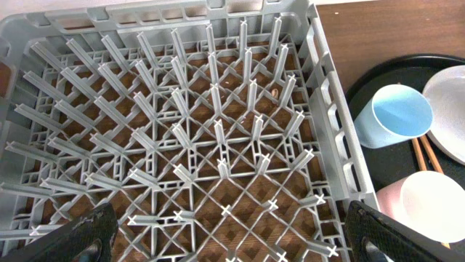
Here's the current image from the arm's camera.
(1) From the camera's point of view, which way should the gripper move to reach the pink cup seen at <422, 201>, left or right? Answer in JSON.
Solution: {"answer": "right"}
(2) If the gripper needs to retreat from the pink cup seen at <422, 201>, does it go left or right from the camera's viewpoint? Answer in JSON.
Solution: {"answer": "left"}
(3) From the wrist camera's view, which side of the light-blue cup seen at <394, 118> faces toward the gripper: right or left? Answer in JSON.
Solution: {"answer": "left"}
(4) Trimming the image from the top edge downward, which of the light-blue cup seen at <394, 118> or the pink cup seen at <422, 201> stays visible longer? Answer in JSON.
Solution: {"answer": "the pink cup"}
